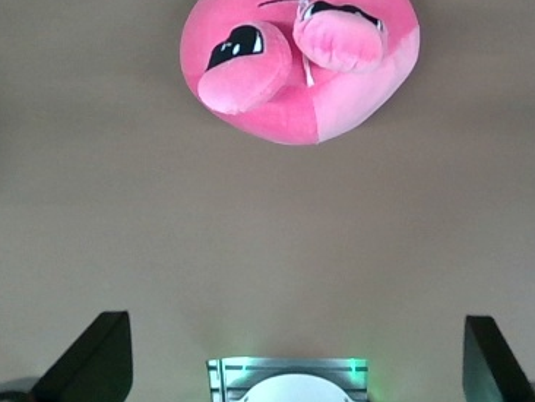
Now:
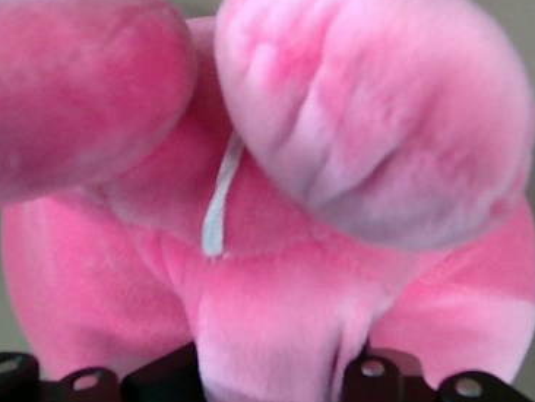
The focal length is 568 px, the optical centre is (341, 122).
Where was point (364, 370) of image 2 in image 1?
on the gripper
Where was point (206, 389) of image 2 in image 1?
on the gripper
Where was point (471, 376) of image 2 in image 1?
on the gripper
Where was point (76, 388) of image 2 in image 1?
on the gripper
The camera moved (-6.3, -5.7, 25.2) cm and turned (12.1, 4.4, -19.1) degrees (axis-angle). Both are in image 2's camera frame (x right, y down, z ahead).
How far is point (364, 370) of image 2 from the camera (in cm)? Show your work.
In image 1: it moves with the camera, so can't triangulate
Estimated depth ≈ 11.8 cm
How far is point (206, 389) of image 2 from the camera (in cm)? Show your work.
In image 1: it moves with the camera, so can't triangulate
Estimated depth ≈ 11.2 cm
